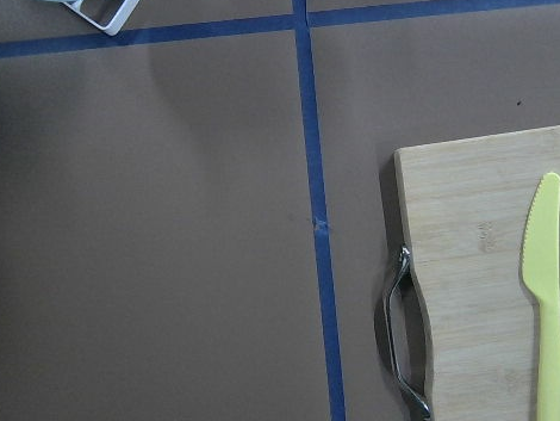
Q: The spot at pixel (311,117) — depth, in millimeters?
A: approximately 364 millimeters
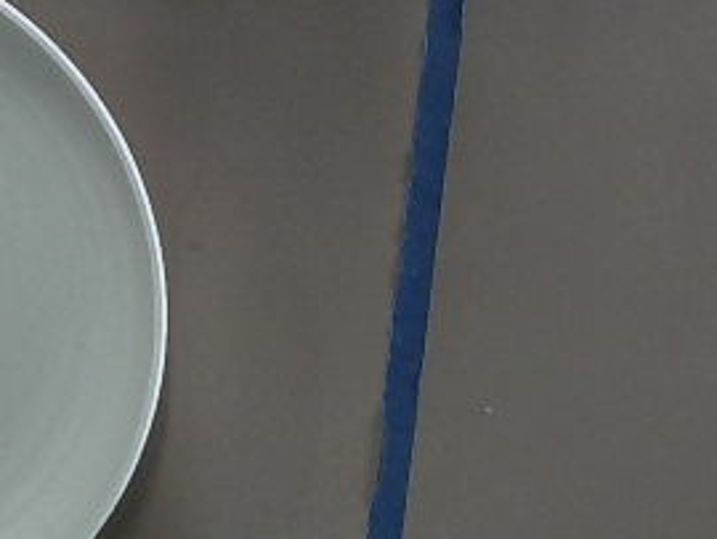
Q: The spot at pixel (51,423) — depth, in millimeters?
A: approximately 348 millimeters
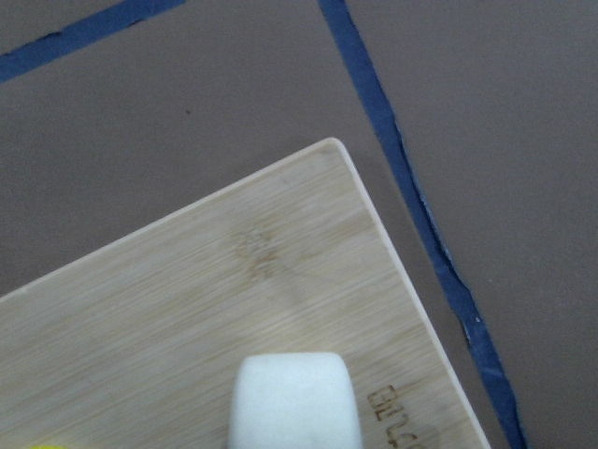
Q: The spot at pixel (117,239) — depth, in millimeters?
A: approximately 163 millimeters
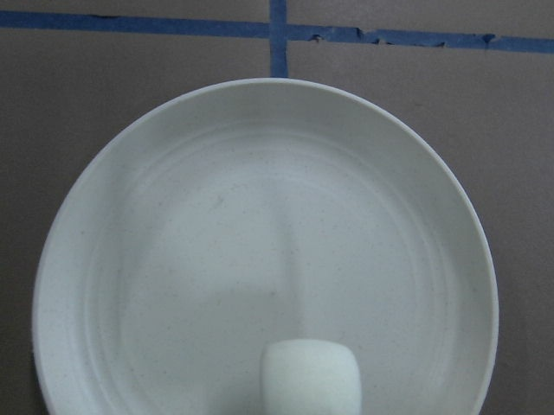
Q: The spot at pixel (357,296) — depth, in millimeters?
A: approximately 202 millimeters
